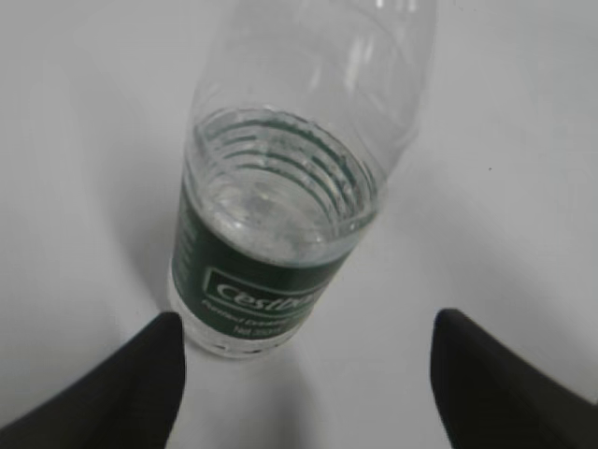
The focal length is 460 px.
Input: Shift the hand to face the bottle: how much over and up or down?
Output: Left by 1.6 centimetres; up by 2.2 centimetres.
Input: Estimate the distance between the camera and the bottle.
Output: 11.3 centimetres.
